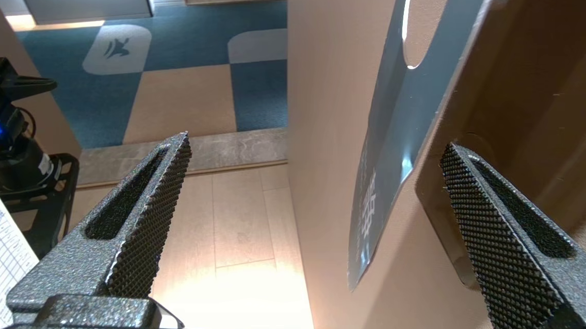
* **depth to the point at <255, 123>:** 5 feet
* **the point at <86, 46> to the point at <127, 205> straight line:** 9 feet
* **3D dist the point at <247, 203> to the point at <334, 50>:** 3 feet
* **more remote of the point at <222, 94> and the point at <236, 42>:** the point at <236, 42>
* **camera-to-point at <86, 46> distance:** 8 feet
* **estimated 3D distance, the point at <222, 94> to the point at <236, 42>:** 2 feet
